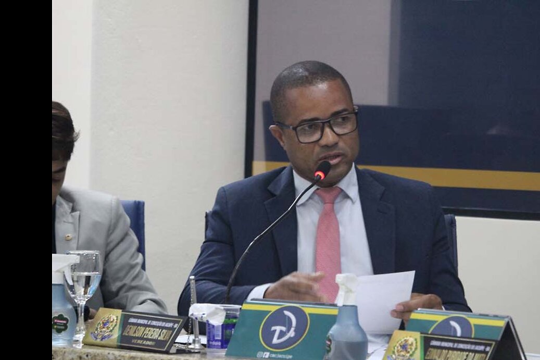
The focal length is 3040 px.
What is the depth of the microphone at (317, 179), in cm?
527.6
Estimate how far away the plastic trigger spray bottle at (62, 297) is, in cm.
506.8
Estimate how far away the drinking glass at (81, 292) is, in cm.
508.6
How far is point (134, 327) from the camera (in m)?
4.98
